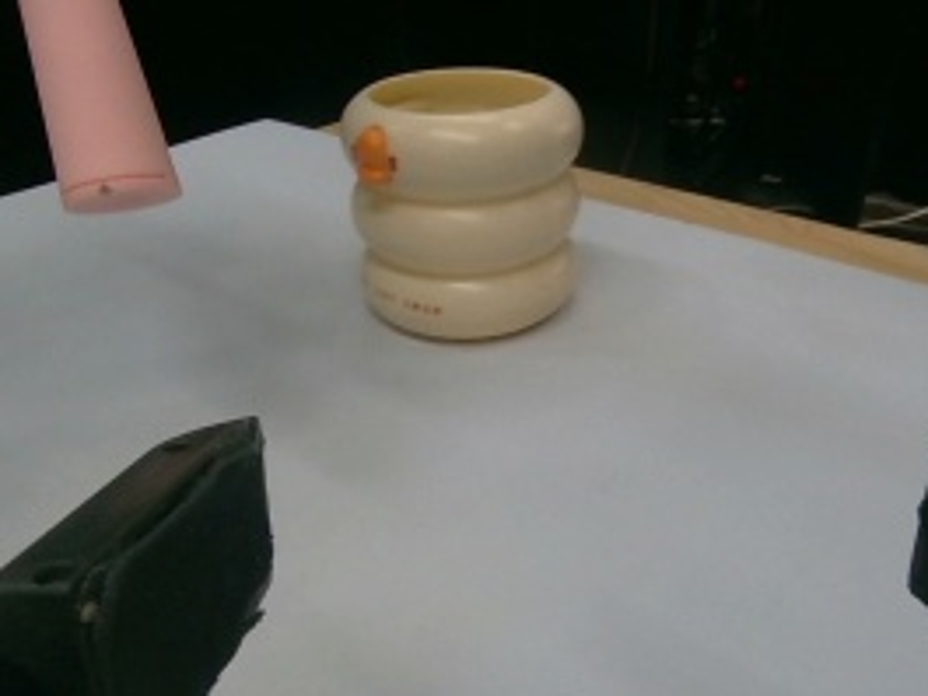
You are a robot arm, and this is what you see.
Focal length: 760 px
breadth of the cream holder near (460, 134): 9.4 cm.
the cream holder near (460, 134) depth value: 28.9 cm.
